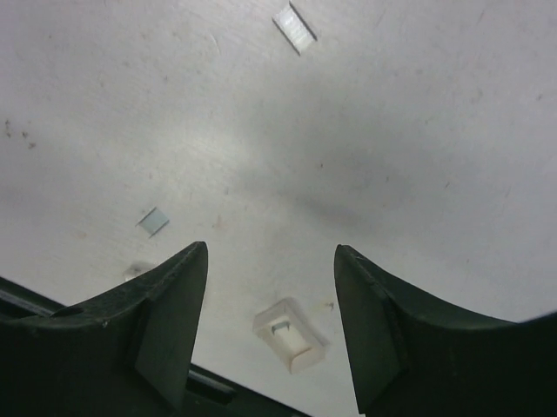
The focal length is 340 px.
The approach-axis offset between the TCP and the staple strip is 114 millimetres.
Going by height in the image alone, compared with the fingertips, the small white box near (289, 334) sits lower.
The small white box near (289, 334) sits 261 millimetres from the camera.
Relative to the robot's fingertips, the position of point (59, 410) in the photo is lower.
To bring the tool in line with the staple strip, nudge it right.
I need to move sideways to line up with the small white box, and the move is 13 millimetres right.
